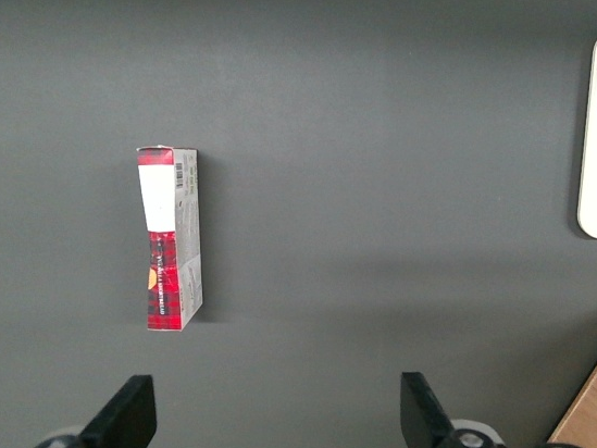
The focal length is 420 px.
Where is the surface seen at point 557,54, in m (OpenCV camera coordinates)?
(0.314, -0.205, 0.513)

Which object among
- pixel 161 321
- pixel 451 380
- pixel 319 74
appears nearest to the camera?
pixel 161 321

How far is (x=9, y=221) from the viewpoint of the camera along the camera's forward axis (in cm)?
54.9

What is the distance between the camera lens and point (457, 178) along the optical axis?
0.537m

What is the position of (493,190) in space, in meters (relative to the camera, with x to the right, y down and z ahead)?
(0.250, -0.042, 0.538)

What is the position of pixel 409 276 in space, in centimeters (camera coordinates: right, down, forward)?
(14.8, 7.1, 55.8)

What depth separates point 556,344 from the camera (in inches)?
22.36

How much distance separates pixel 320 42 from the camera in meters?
0.515

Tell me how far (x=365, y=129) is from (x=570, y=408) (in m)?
0.479

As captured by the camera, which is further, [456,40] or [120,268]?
[120,268]

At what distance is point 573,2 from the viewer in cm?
50.5

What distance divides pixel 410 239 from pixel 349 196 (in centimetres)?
9.9

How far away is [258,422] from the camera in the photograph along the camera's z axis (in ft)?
1.946

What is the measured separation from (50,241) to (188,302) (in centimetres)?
21.4

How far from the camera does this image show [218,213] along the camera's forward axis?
21.58 inches

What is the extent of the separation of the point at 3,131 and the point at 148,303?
279mm

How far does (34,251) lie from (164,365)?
0.230 metres

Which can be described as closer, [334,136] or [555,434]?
[334,136]

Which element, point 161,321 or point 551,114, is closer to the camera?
point 161,321

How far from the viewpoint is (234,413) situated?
0.591 m

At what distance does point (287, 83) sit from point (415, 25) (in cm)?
16.7

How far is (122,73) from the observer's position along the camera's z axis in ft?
1.713

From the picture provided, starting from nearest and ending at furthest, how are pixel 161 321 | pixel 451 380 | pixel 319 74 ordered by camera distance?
pixel 161 321
pixel 319 74
pixel 451 380
